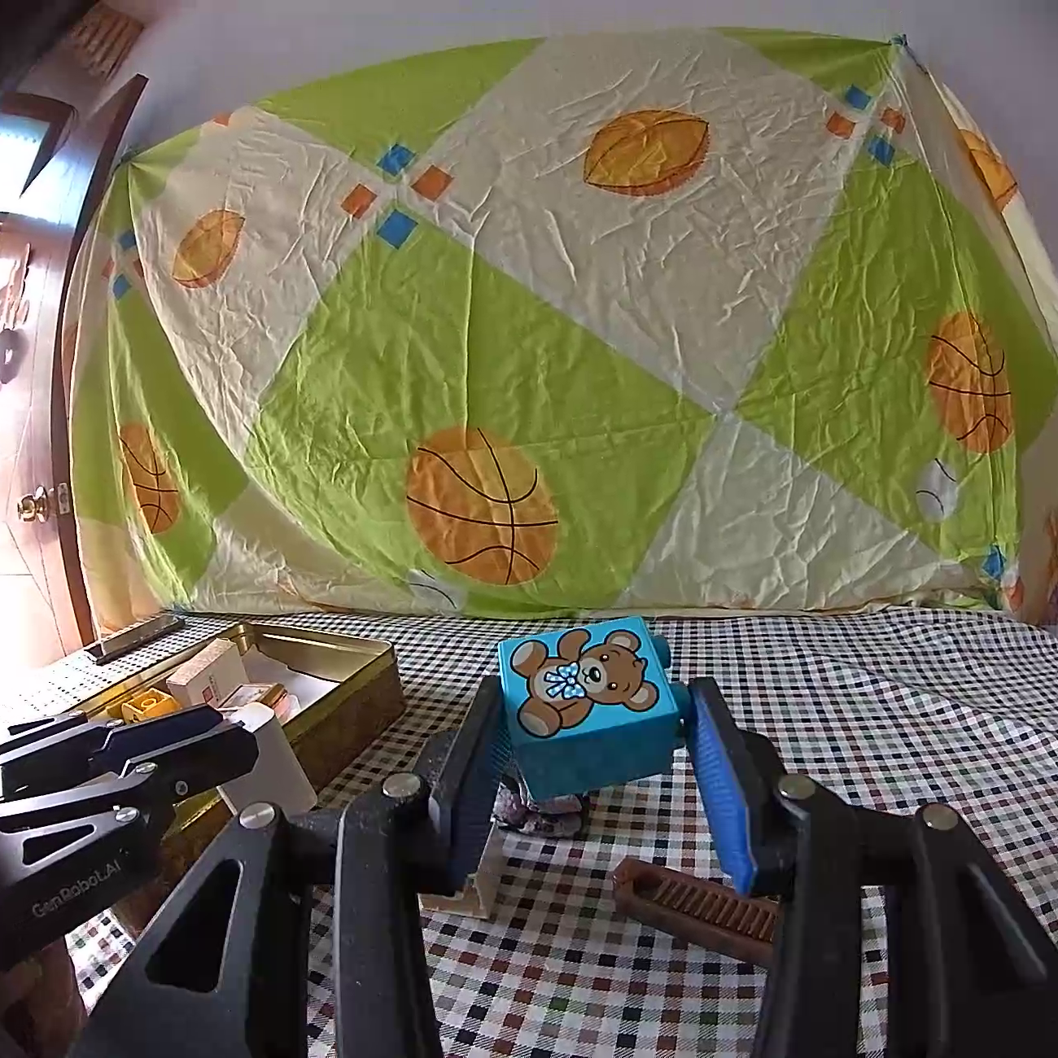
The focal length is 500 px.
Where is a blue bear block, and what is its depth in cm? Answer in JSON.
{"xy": [591, 706], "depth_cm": 10.7}
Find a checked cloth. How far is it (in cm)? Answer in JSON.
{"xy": [989, 706], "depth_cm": 28.6}
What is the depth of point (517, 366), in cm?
44.8
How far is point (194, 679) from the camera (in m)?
0.28
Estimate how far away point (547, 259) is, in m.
0.42
